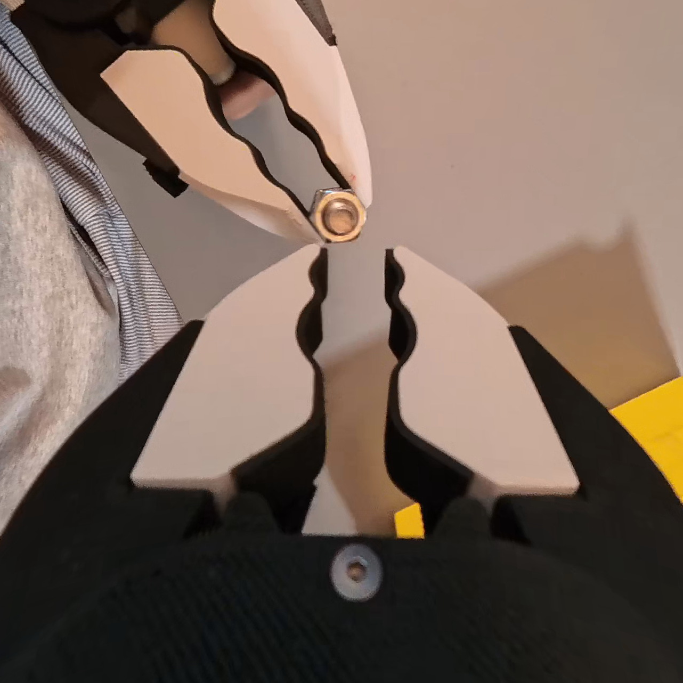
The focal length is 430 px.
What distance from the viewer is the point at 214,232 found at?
28.5cm

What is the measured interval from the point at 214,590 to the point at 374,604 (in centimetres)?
1.8

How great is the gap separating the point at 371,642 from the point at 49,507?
4.7cm

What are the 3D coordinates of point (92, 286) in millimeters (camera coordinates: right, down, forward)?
(-177, -45, 312)

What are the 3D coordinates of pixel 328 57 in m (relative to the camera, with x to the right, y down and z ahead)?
(-0.004, -0.098, 0.132)

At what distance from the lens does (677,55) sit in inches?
10.31

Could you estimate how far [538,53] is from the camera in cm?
25.6

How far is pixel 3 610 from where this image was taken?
0.188ft

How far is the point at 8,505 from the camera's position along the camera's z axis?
29.3cm

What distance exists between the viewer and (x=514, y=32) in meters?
0.250

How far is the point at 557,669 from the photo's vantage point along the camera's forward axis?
0.160 feet

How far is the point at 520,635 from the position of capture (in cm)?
5.1

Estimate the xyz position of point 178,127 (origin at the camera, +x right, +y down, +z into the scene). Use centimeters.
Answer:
(-5.5, -7.5, 13.8)

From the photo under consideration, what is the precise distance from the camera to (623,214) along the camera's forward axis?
0.301 meters
